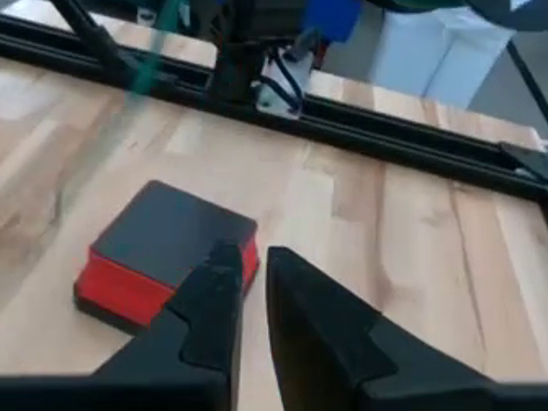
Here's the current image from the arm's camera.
> Tell me which of point <231, 190> and point <12, 357> is more distant from the lens.
a. point <12, 357> b. point <231, 190>
b
> Could you check if point <69, 298> is closer to the camera than 0.2 meters?
a. Yes b. No
b
> How far does the camera sit from point <169, 207>?
a. 0.257 meters b. 0.396 meters
b
> what's the real distance point <368, 233> to point <231, 190>
a. 0.263 meters b. 0.511 meters c. 0.136 meters d. 0.070 meters
c
> How much is the distance from point <69, 298> to point <12, 357>?
a. 0.039 meters b. 0.058 meters
b
